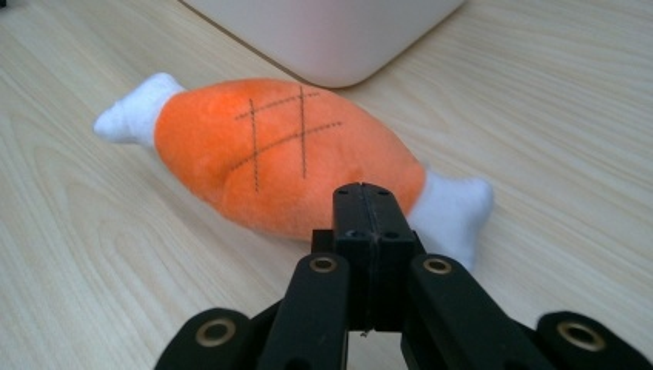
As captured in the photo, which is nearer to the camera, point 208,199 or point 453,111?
point 208,199

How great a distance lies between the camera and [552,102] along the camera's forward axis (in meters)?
0.205

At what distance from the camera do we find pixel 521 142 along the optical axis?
191 mm

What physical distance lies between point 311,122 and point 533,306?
125 millimetres

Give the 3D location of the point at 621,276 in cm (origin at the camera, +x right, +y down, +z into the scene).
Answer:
(13.4, 4.2, 15.0)

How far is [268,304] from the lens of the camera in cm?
15.3

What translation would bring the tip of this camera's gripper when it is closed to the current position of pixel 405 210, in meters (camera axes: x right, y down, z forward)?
(0.022, 0.003, 0.019)

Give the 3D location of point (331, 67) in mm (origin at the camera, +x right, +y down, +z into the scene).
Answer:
(3, -69, 196)

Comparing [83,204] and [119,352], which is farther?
[83,204]

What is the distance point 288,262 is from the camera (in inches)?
6.38

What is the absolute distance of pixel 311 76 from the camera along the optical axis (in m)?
0.206

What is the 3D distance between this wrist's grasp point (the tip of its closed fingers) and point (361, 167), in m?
0.015

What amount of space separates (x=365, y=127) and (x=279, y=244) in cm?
7.4

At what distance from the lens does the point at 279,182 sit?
13.4 cm

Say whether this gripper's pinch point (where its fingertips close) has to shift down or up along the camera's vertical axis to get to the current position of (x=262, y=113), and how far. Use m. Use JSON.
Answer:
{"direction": "up", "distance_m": 0.036}

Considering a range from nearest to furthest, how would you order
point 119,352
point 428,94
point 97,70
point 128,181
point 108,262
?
point 119,352 < point 108,262 < point 128,181 < point 428,94 < point 97,70

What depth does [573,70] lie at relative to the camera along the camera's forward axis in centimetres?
21.8

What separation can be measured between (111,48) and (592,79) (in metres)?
0.342

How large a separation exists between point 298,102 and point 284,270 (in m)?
0.079

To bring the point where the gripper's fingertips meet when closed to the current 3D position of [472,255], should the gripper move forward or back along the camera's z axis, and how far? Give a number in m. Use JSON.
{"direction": "forward", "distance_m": 0.025}

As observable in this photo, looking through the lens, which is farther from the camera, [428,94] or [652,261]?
[428,94]

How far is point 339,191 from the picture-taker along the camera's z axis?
0.348ft

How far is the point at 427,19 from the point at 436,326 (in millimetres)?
215

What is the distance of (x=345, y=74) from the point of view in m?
0.202

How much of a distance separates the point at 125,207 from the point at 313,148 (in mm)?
119

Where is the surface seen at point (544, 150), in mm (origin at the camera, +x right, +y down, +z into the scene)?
(123, -19, 187)

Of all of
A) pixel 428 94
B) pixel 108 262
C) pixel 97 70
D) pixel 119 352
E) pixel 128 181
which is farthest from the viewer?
pixel 97 70
